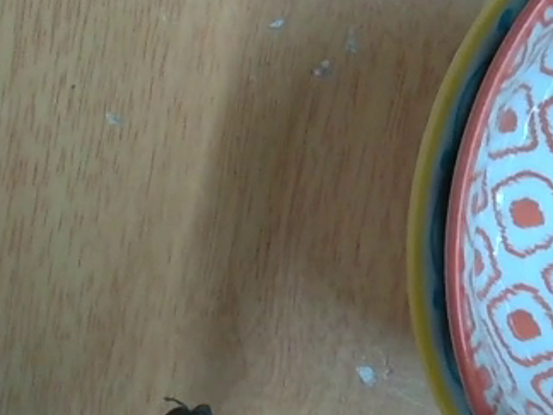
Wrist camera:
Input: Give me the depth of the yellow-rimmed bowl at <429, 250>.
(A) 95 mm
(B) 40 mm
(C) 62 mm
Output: A
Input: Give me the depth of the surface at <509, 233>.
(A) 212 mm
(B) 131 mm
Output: B
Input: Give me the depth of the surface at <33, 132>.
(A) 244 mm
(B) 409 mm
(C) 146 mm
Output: C
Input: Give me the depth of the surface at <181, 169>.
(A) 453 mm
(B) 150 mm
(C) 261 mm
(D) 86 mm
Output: B
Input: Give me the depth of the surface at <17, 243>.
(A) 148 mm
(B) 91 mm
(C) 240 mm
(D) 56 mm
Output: A
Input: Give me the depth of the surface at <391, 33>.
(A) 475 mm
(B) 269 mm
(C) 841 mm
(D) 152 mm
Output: D
